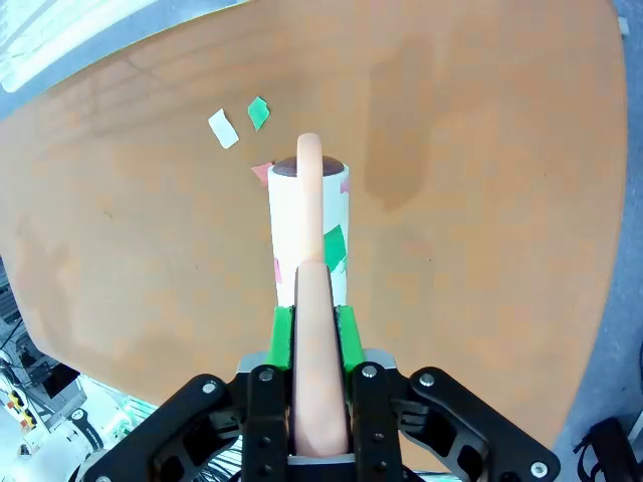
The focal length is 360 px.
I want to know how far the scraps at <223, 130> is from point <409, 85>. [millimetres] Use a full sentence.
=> The Euclidean distance from the scraps at <223, 130> to point <409, 85> measures 196 mm.
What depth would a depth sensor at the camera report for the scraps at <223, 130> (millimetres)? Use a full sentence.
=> The scraps at <223, 130> appears at a camera distance of 364 mm.
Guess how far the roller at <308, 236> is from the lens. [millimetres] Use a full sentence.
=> From the viewpoint of this photo, the roller at <308, 236> is 169 mm away.
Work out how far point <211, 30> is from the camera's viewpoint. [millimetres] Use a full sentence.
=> The distance between the lens and point <211, 30> is 328 mm.
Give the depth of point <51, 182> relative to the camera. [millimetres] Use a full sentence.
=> In camera coordinates, point <51, 182> has a depth of 496 mm.
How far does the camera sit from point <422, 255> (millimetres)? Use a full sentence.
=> The distance between the lens and point <422, 255> is 345 mm.
